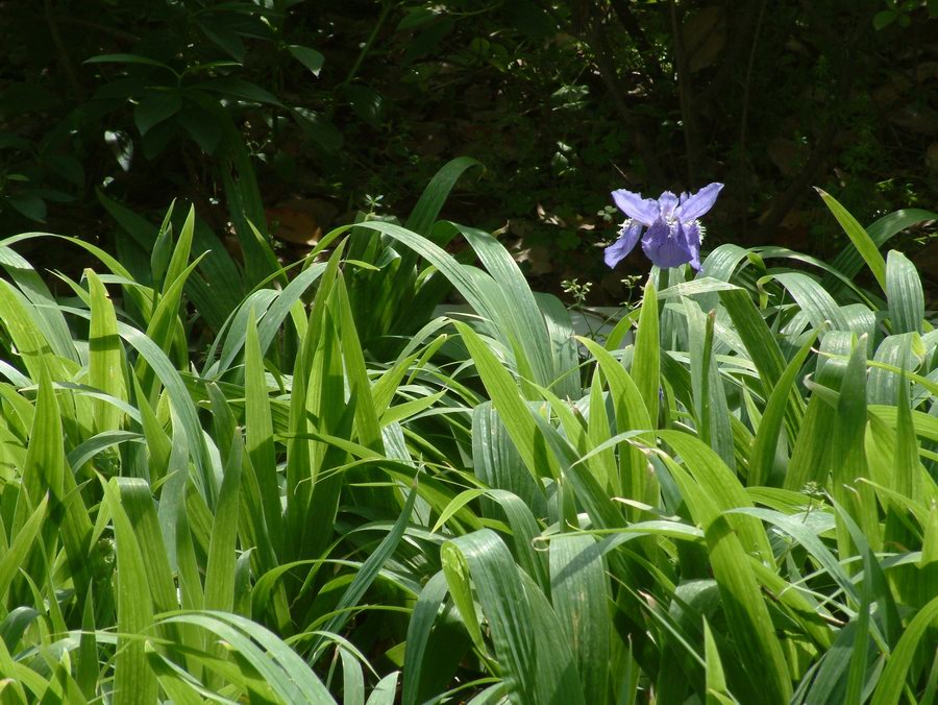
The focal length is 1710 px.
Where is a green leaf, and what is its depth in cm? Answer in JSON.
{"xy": [904, 294], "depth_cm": 144.9}
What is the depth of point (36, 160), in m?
1.834
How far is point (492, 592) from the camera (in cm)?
108.2
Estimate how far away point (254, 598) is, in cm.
120.0
